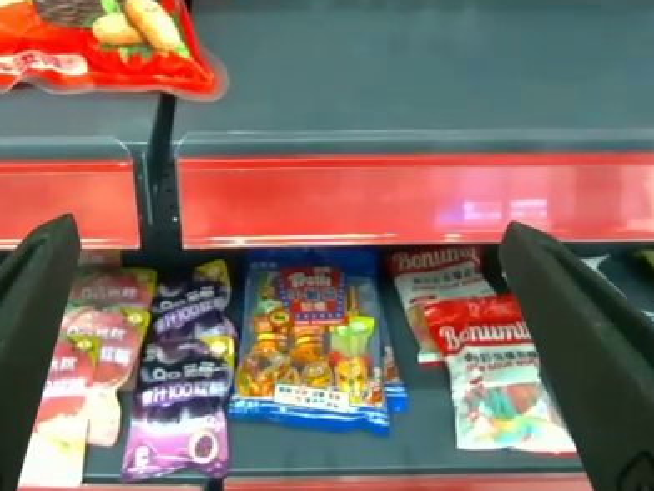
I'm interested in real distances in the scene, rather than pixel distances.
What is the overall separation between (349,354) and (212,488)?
17.3cm

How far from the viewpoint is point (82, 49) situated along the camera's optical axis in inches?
8.33

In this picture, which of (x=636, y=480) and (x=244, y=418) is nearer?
(x=636, y=480)

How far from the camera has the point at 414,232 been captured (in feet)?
0.801

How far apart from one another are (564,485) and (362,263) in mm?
277

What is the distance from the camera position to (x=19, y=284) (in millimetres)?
90

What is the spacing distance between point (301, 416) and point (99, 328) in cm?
22.5

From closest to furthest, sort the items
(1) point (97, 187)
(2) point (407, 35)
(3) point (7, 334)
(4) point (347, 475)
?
(3) point (7, 334)
(1) point (97, 187)
(2) point (407, 35)
(4) point (347, 475)

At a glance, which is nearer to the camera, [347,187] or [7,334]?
[7,334]

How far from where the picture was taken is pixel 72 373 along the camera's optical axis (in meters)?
0.499

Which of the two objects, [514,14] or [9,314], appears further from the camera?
[514,14]

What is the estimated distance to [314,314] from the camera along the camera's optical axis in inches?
21.53

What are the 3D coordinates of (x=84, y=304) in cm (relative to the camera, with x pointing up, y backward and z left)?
(-6.3, -54.9, 25.7)

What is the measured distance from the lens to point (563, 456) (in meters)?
0.511

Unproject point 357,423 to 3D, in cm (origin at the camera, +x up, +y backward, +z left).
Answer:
(-15.9, -49.0, -2.6)

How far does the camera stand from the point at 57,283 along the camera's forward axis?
0.103m

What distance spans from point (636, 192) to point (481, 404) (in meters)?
0.322

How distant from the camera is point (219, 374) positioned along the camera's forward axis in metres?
0.512

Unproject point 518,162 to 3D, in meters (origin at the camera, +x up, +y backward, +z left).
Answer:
(0.034, -0.240, -0.078)

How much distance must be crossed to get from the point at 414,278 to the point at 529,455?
20.3 centimetres

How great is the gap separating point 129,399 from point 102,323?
0.087 metres

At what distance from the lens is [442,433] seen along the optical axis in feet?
1.674

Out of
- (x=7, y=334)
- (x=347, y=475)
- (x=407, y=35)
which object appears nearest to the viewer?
(x=7, y=334)
